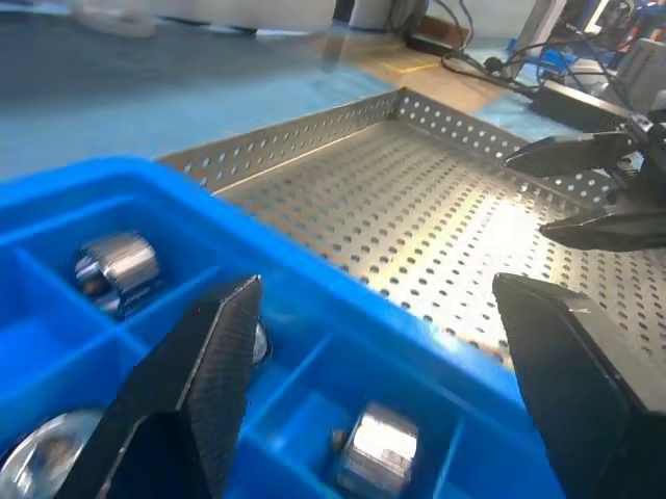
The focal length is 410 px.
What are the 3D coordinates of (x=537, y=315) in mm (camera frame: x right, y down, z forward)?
(42, 13, 84)

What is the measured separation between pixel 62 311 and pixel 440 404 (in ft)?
0.470

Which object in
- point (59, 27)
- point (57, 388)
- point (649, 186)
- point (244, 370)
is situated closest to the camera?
point (244, 370)

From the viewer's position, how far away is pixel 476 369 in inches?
5.65

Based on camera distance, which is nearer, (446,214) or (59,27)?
(446,214)

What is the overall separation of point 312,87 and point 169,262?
391 millimetres

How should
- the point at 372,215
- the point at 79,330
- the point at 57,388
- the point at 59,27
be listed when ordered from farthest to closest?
the point at 59,27 → the point at 372,215 → the point at 79,330 → the point at 57,388

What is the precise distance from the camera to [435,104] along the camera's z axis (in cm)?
49.5

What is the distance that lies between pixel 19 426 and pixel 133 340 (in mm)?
37

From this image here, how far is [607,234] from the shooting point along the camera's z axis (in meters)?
0.215

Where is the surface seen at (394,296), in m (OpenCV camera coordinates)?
(0.039, 0.027, 0.253)

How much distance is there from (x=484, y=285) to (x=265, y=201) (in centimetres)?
16.4

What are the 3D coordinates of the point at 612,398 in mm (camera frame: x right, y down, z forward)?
(44, 23, 63)

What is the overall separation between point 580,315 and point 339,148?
1.124 feet

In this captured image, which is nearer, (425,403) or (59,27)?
(425,403)

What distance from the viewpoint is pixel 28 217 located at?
155 mm

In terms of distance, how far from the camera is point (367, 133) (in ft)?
1.482

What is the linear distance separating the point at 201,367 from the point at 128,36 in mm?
535

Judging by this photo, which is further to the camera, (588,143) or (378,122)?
(378,122)

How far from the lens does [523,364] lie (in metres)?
0.088

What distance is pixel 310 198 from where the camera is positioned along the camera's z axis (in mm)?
308

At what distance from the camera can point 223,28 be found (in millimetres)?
630

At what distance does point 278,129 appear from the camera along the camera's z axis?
318mm
